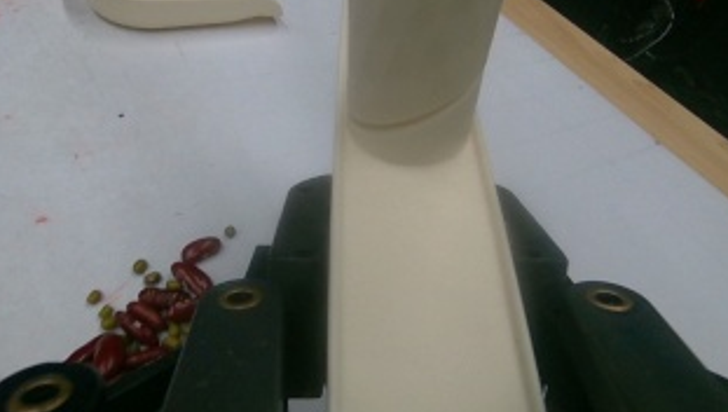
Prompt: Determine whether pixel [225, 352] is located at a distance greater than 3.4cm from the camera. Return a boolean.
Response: True

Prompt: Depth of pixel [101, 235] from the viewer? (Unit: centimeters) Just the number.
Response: 18.2

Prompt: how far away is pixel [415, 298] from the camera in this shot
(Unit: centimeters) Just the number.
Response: 7.7

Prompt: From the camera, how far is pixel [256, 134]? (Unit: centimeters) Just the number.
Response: 23.4

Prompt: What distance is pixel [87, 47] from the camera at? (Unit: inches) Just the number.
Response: 9.9

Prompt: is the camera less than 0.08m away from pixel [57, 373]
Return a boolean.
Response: True

